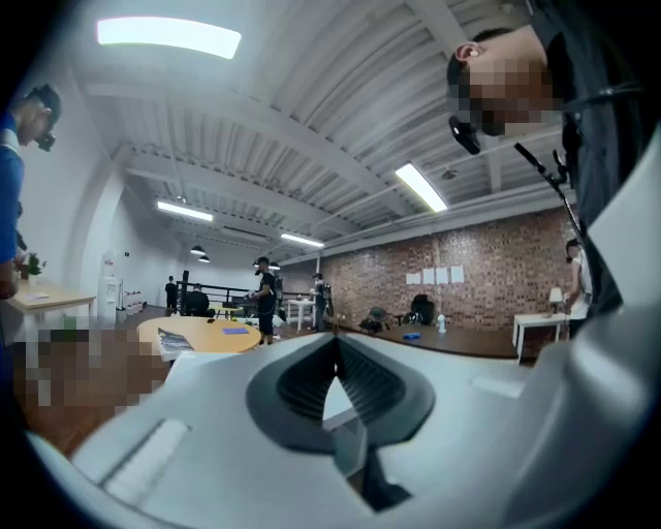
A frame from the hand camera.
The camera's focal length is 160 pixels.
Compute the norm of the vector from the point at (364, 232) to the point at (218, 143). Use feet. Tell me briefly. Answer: Roughly 10 feet.
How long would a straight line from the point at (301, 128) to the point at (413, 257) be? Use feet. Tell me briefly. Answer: ~9 feet
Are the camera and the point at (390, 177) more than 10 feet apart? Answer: no
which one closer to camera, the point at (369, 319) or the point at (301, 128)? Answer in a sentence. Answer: The point at (301, 128) is the nearer one.
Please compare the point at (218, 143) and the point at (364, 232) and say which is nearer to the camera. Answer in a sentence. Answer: The point at (218, 143) is closest.
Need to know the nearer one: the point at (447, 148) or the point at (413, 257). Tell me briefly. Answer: Going with the point at (447, 148).
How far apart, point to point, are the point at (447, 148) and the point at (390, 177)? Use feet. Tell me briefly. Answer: Looks like 3 feet.
